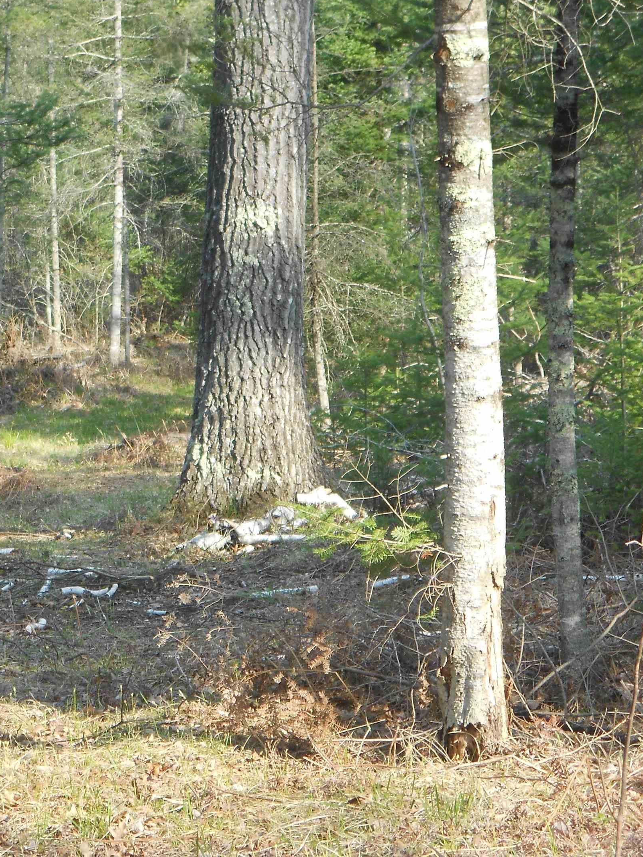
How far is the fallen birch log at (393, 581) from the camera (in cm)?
1460.0
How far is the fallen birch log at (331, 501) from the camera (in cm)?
1720.0
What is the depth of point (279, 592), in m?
14.385
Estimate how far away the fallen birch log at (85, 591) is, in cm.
1430.0
